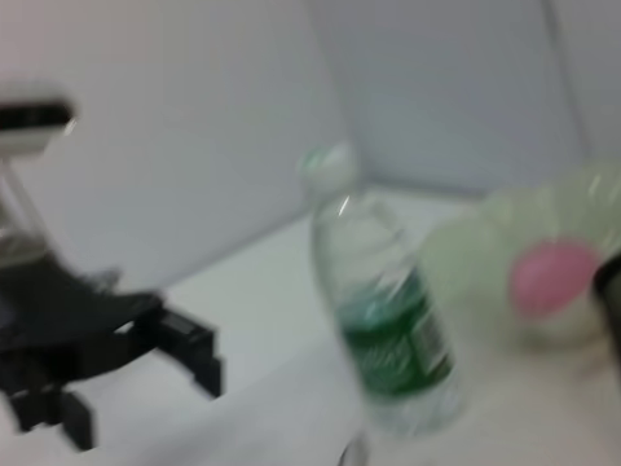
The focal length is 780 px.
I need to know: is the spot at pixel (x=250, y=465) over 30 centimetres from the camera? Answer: yes
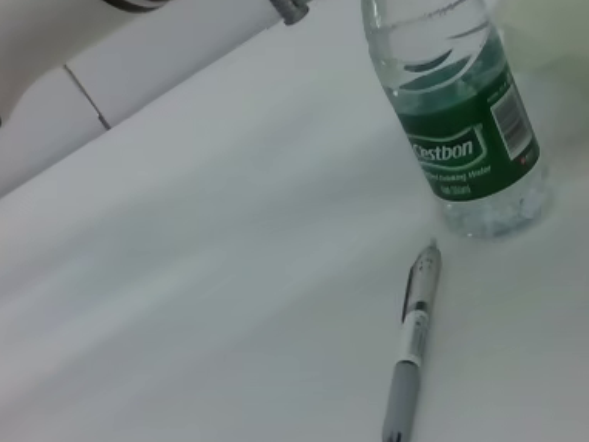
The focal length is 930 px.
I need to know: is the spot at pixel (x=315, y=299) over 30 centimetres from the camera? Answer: yes
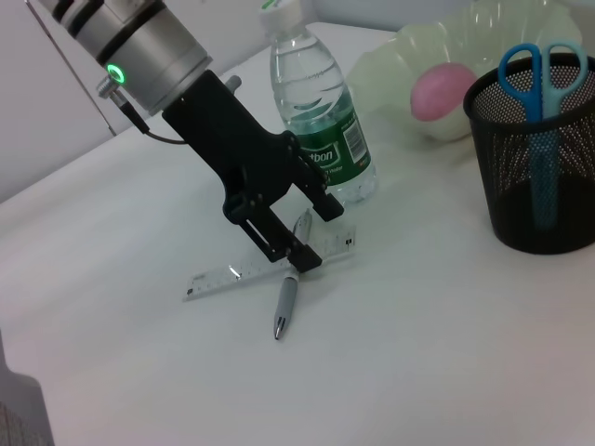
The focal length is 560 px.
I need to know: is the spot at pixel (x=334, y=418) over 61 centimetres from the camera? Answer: no
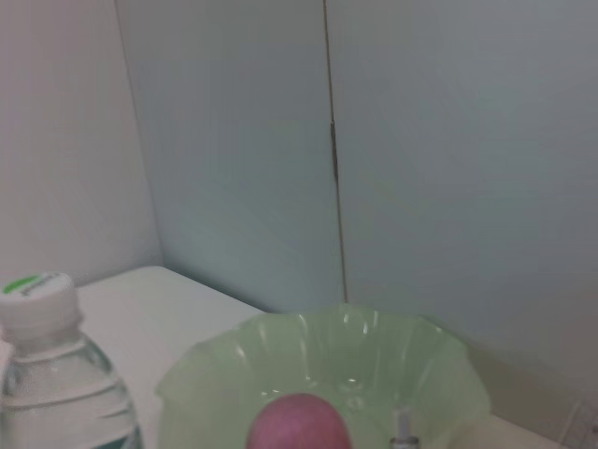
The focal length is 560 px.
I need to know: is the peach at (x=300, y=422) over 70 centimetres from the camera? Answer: no
